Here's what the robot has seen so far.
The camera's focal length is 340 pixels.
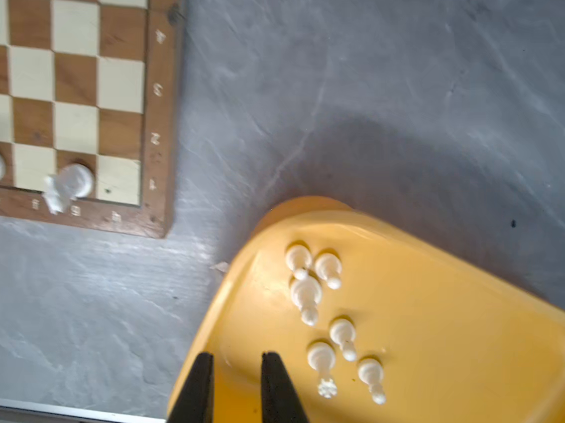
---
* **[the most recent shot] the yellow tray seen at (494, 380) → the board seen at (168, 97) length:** 0.265 m
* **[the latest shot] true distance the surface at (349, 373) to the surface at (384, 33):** 0.202 m
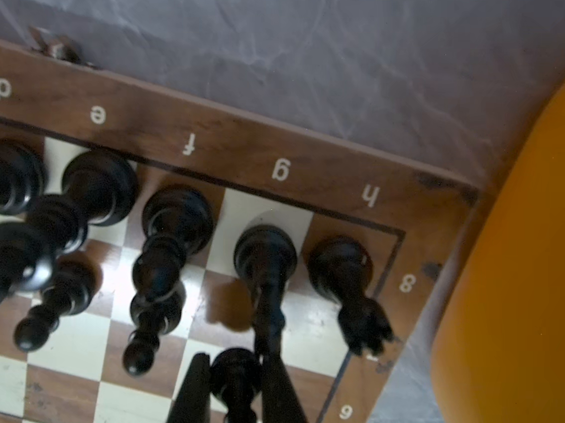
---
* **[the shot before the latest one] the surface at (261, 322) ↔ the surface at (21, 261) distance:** 0.169 m
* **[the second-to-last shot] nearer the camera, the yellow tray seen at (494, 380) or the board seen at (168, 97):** The board
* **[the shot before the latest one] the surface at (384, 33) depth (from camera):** 0.185 m
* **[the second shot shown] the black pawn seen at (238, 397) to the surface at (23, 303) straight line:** 0.075 m
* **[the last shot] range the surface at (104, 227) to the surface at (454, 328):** 0.110 m
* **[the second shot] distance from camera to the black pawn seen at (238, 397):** 0.085 m
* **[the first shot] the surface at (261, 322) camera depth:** 0.230 m
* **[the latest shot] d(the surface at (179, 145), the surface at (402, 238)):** 0.068 m
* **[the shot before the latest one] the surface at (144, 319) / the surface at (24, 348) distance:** 0.097 m
